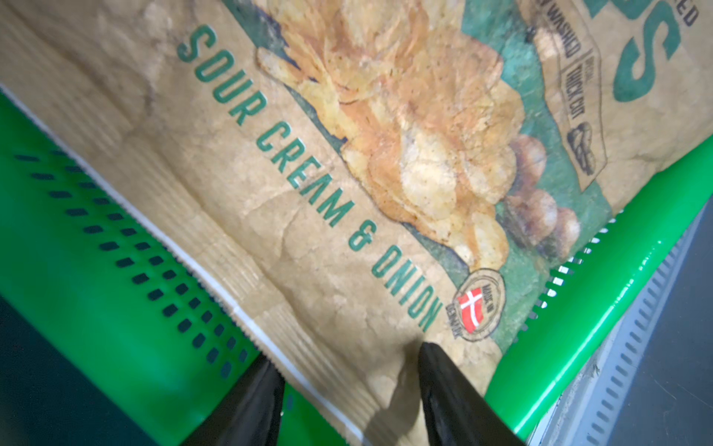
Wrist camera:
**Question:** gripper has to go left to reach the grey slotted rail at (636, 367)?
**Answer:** No

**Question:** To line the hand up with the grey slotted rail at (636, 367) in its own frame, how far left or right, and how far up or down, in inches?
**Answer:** Right by 10.8 in, down by 5.6 in

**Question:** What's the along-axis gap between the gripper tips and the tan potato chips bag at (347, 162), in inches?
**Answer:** 1.0 in

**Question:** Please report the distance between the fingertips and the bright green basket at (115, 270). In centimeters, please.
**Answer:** 8.3 cm

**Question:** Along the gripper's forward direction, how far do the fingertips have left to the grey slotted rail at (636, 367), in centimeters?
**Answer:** 9.1 cm

